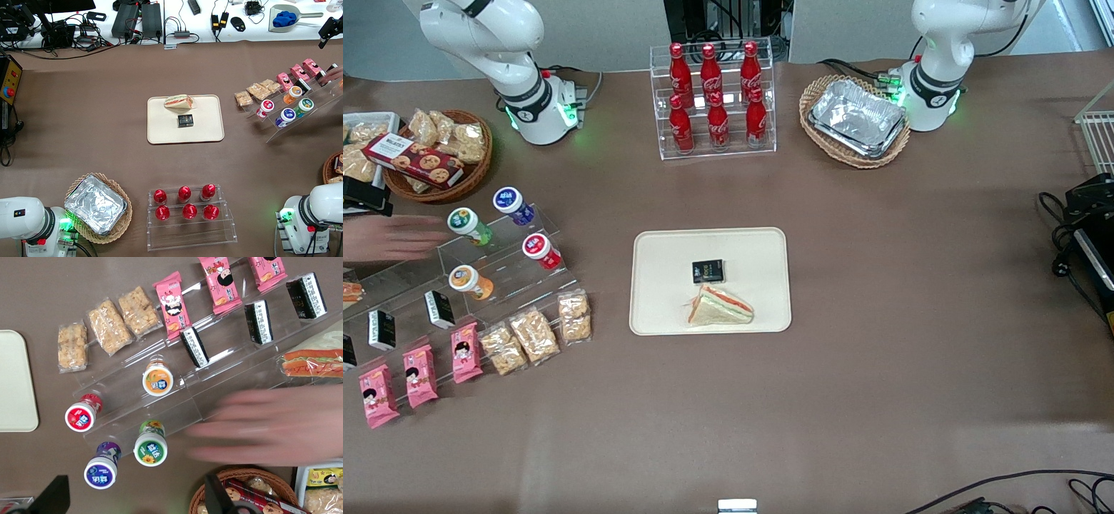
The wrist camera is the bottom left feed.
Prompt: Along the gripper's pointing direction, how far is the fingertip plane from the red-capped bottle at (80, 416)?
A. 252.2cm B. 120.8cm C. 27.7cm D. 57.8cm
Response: C.

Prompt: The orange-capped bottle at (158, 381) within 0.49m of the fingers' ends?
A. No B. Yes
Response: B.

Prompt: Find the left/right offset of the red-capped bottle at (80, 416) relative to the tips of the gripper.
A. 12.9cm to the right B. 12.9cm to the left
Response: B.

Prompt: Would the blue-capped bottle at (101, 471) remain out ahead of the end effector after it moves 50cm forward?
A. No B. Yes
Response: A.

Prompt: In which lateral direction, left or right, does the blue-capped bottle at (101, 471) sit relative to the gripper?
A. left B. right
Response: A.

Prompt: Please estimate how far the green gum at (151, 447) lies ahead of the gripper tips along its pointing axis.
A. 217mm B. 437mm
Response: A.

